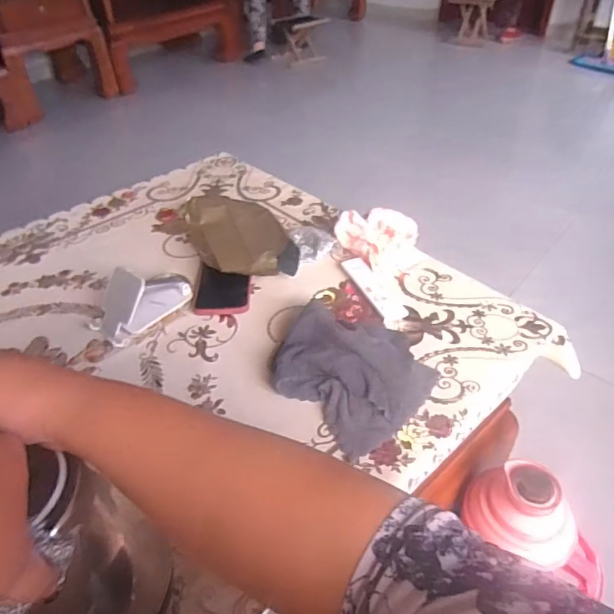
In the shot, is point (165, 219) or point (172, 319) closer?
point (172, 319)

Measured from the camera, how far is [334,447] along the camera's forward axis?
21.41 inches

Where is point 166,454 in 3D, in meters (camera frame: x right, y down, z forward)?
(-0.084, 0.088, 0.299)

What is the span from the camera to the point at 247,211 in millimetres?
800

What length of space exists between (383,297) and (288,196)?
1.134ft

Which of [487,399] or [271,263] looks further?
[271,263]

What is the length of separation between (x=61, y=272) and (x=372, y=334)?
1.654 ft

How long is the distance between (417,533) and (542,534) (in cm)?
47.3

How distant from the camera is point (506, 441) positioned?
826 millimetres

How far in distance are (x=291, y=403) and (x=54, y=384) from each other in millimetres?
315

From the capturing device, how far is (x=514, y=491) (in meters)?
0.661

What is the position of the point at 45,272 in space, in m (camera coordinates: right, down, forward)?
(-0.412, -0.054, 0.790)

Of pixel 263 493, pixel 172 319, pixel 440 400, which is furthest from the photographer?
pixel 172 319

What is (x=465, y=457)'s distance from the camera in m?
0.763

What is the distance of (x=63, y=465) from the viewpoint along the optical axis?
0.331m

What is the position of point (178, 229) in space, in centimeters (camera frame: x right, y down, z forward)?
(-22.6, -13.6, 87.7)

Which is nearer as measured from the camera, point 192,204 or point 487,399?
point 487,399

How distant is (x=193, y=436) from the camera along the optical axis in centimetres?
30.2

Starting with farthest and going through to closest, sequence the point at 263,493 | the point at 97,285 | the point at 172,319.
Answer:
the point at 97,285
the point at 172,319
the point at 263,493

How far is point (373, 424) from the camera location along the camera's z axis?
1.829ft

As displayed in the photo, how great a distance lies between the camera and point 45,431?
31.5 centimetres

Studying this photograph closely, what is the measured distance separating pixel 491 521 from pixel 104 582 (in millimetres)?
505

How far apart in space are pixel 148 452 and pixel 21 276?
61.0 centimetres
